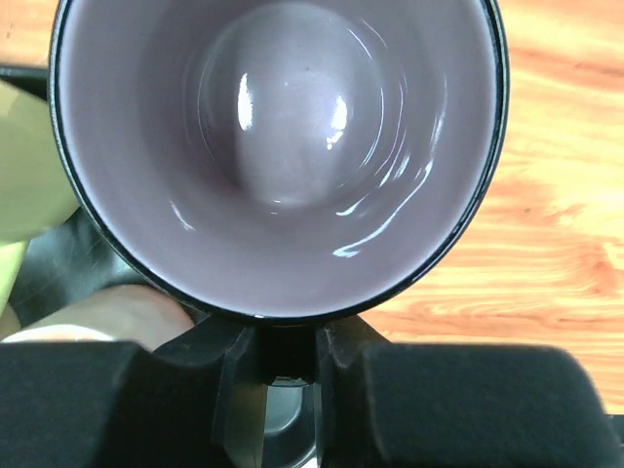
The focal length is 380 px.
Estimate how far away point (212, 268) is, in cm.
9.2
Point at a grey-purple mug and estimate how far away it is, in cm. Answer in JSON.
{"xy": [283, 158], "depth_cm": 12.5}
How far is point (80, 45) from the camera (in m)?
0.075
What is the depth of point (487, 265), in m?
0.267
